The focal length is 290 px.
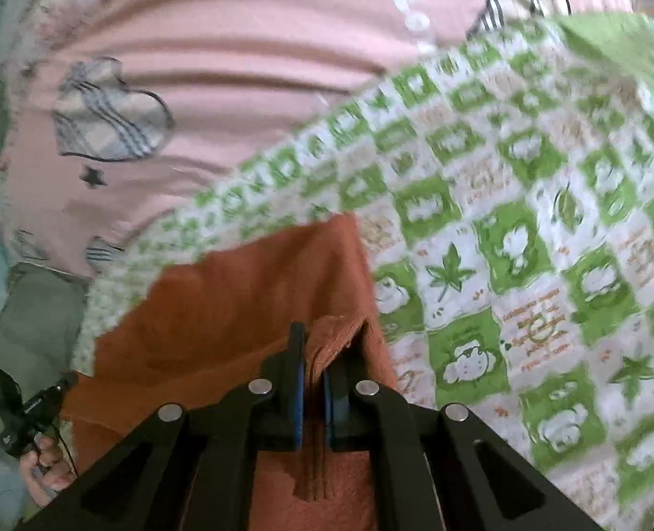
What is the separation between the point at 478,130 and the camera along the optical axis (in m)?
0.180

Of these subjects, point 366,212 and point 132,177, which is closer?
point 366,212

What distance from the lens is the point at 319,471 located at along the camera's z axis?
84 millimetres

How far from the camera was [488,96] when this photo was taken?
18.9 centimetres

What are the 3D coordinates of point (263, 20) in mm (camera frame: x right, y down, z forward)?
(-63, -259, 221)

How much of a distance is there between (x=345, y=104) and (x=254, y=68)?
4.34 inches

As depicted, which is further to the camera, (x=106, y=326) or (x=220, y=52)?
(x=106, y=326)

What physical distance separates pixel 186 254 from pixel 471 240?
33.1 cm

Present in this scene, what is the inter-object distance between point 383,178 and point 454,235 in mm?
78

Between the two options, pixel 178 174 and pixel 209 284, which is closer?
pixel 209 284

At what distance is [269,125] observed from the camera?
31.7 centimetres

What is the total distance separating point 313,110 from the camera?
0.302 meters

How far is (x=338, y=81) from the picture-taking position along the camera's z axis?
0.901ft

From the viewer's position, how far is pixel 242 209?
32.4 centimetres

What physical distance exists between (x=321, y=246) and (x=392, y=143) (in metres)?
0.120

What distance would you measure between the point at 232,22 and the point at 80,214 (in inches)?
16.04

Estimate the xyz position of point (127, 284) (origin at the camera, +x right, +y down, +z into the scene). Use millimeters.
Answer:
(-336, 35, 409)

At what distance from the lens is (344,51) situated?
249 mm

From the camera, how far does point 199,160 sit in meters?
0.346

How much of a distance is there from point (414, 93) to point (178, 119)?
27.6 cm

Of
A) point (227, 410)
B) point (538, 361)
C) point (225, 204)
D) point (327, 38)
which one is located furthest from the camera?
point (225, 204)

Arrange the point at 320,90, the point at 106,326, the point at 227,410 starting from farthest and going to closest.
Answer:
1. the point at 106,326
2. the point at 320,90
3. the point at 227,410

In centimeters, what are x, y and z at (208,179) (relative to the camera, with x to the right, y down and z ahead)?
(-16.4, -12.0, 37.0)
